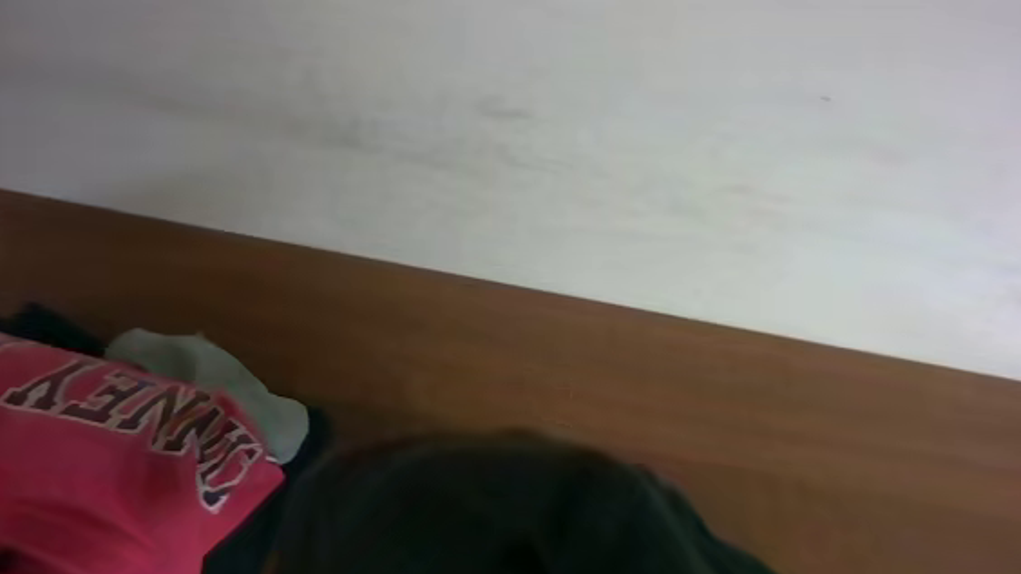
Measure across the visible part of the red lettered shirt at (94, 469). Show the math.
Real size ≈ 9.9 cm
Edge pixels: (28, 570), (156, 377)
Apparent size = √((156 − 28)² + (570 − 377)²) = 232 px
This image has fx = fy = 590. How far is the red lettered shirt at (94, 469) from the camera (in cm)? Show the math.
Distance = focal length × real size ÷ apparent size = 590 × 9.9 ÷ 232 = 25.2 cm
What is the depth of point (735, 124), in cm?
40.6
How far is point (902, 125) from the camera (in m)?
0.393
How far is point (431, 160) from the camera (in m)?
0.454
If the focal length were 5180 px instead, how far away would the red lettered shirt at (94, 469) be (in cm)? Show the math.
Distance = focal length × real size ÷ apparent size = 5180 × 9.9 ÷ 232 = 221.0 cm
